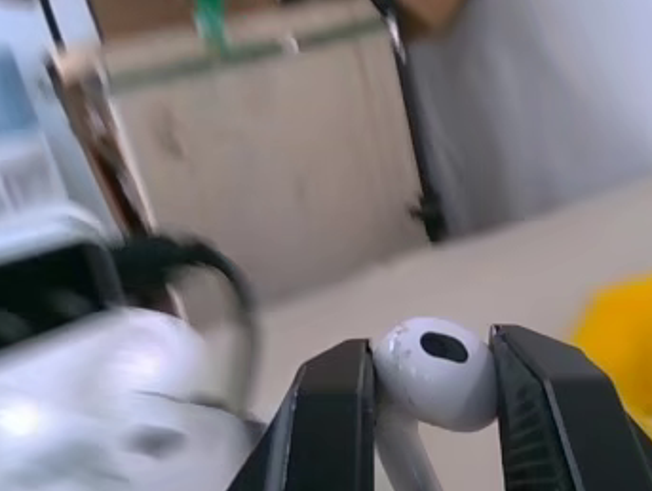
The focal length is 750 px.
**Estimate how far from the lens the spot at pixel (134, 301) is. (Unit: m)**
0.225 m

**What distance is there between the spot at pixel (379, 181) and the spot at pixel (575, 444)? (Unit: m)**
1.108 m

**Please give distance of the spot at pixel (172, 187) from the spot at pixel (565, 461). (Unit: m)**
1.059 m

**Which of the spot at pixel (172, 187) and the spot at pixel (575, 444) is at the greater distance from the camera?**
the spot at pixel (172, 187)

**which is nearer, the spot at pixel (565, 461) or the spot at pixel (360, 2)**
the spot at pixel (565, 461)

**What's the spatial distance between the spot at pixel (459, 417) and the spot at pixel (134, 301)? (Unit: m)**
0.151 m

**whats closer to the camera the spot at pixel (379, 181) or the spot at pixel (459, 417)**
the spot at pixel (459, 417)

